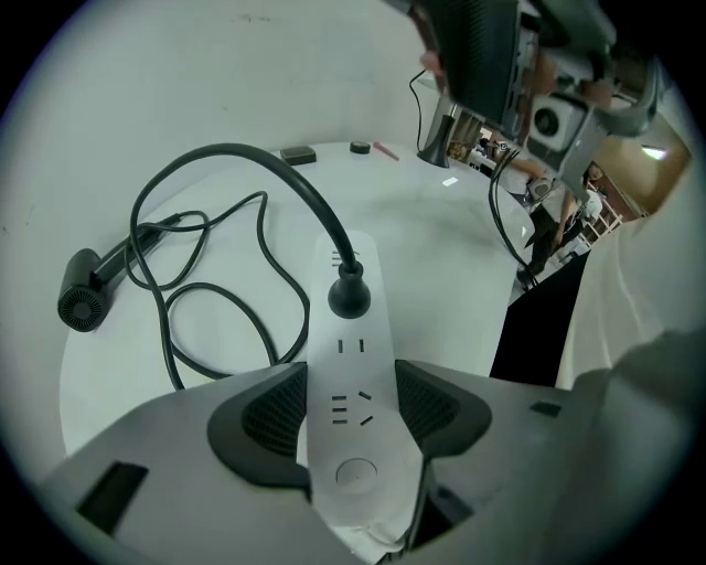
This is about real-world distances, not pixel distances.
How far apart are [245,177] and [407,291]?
322mm

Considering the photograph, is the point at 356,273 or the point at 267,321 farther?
the point at 267,321

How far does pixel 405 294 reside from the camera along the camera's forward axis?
14.8 cm

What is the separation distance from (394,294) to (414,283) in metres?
0.025

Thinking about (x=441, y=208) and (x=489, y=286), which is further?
(x=441, y=208)

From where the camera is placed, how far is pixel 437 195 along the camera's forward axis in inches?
9.95

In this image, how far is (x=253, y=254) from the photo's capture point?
0.155m

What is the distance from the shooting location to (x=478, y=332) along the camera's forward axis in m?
0.134

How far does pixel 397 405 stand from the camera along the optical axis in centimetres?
8.1

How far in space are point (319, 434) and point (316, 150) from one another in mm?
453

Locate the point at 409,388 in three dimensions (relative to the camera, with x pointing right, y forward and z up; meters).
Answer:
(0.029, 0.074, -0.054)

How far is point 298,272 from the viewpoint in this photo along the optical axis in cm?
15.0

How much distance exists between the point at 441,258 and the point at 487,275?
0.212ft

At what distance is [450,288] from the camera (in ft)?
0.512

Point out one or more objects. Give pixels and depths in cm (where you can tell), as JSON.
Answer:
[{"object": "black plug", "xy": [346, 296], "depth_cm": 9.9}, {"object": "white power strip", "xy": [356, 330], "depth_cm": 10.1}, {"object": "black hair dryer", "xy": [82, 300]}]

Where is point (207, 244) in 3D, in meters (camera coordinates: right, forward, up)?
(-0.171, 0.156, 0.045)

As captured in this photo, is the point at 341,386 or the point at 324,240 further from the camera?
the point at 324,240

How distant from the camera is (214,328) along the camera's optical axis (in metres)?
0.114
